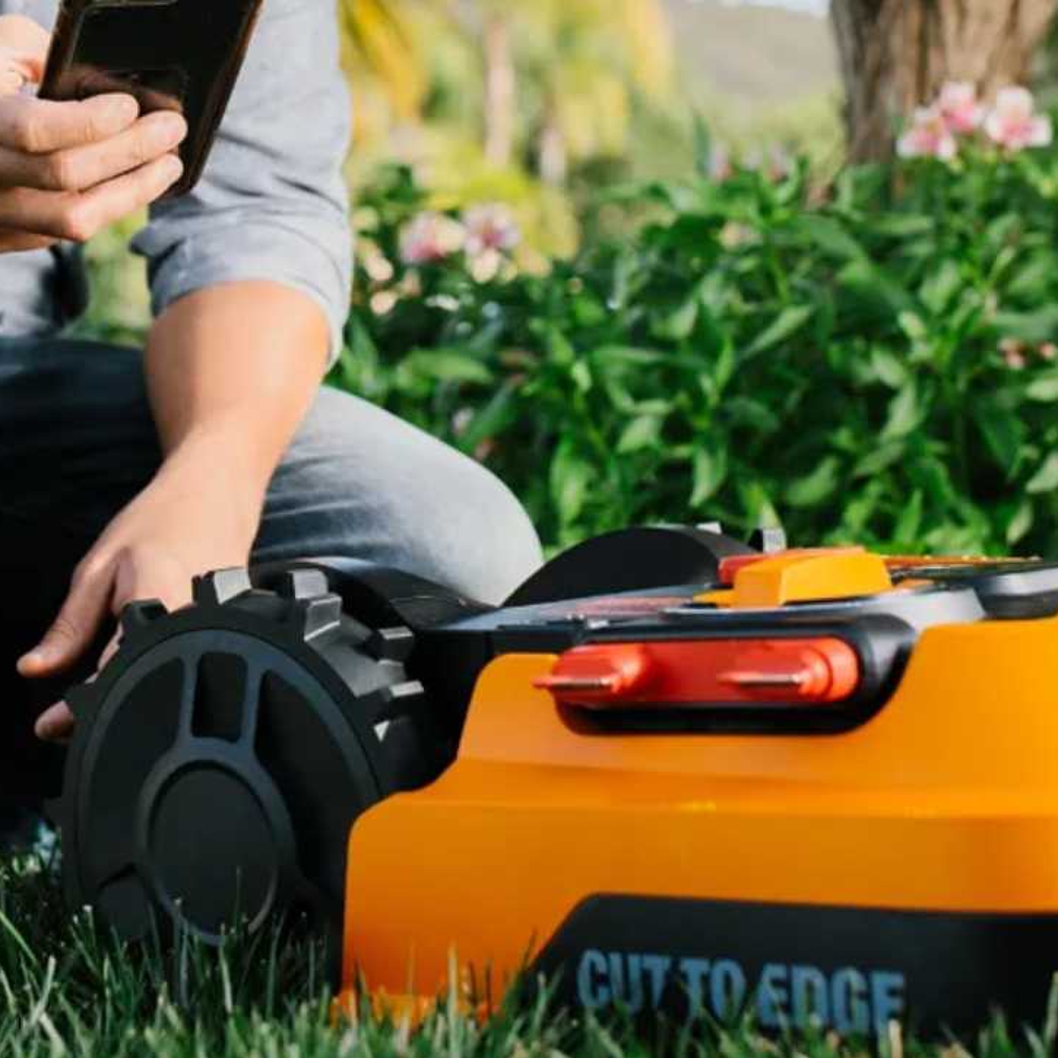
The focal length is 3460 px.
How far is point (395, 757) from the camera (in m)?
1.145
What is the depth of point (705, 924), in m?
1.063
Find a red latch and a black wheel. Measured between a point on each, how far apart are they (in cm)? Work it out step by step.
Red latch: pixel (706, 671), depth ≈ 107.1 cm
Black wheel: pixel (241, 750), depth ≈ 116.9 cm
Difference across the image ≈ 16.0 cm
Depth difference = 116.9 - 107.1 = 9.8 cm
Distance = sqrt(difference across the image^2 + depth difference^2) = sqrt(16.0^2 + 9.8^2) = 18.8 cm
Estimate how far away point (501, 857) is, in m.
1.102
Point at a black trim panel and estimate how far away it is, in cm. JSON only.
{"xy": [1030, 954], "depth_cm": 102.3}
